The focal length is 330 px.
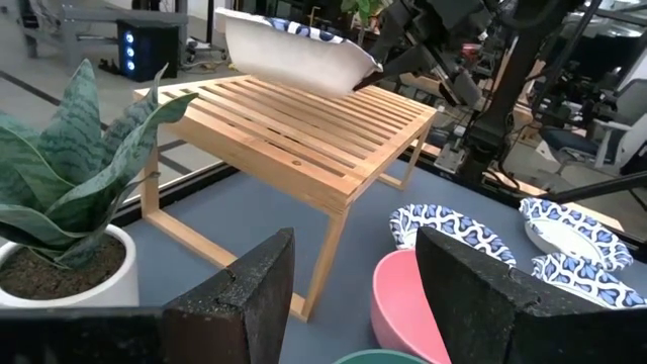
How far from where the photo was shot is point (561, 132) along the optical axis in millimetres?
2747

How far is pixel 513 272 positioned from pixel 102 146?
26.5 centimetres

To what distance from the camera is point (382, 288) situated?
353 millimetres

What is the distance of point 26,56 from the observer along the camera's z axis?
2.46 metres

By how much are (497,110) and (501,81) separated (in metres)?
0.06

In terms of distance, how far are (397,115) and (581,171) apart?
122.94 inches

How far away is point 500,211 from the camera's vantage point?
672mm

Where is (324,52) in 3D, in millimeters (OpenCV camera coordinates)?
(-3, -127, 311)

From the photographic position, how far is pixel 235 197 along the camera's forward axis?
1.629ft

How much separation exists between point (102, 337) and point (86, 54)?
3373 mm

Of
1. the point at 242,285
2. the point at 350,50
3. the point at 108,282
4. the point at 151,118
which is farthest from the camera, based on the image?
the point at 350,50

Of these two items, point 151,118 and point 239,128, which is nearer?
point 151,118

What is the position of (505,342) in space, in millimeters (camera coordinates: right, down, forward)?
(34, 30, 62)

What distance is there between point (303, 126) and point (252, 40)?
0.321ft

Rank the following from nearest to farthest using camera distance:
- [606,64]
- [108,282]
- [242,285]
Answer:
[242,285], [108,282], [606,64]

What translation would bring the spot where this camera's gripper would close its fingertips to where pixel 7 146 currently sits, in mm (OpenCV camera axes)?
(-185, -41, 69)

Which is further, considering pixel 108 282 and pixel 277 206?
pixel 277 206

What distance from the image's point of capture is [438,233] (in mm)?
100

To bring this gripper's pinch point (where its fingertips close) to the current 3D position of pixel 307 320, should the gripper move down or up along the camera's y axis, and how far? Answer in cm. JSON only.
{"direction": "down", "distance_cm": 12.2}

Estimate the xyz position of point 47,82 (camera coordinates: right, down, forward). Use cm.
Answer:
(-189.4, -69.7, 219.5)

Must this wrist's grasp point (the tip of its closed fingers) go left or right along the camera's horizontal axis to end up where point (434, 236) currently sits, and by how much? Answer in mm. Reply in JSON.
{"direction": "right", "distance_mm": 21}

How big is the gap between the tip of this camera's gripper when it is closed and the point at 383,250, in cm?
38.4

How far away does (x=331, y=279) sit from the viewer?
0.41 metres

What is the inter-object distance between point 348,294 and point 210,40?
11.871 ft

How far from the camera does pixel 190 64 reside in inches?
112.96

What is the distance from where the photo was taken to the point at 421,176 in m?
0.73

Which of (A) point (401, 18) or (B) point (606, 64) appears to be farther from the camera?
(B) point (606, 64)
